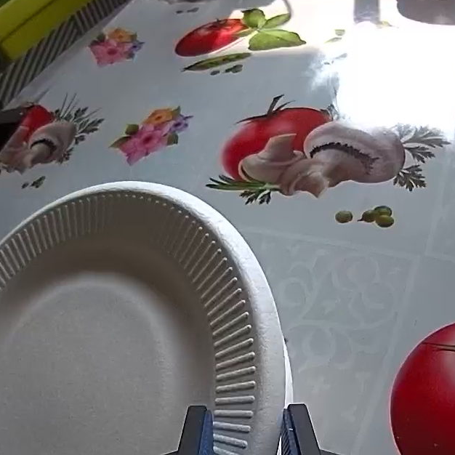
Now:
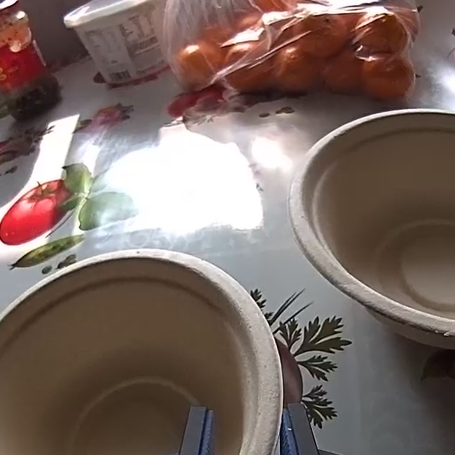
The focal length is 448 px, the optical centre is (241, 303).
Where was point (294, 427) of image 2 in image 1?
on the gripper
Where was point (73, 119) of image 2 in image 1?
out of view
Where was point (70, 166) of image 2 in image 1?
out of view
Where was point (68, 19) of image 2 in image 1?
out of view
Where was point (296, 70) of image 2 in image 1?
out of view
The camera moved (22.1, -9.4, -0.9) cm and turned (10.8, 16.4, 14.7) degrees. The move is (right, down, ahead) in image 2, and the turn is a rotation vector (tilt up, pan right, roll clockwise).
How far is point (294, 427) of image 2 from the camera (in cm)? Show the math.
Match in image 1: it moves with the camera, so can't triangulate
Depth: about 10.8 cm
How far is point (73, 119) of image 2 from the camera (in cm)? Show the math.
Match in image 1: out of view, so can't triangulate
Depth: about 39.0 cm
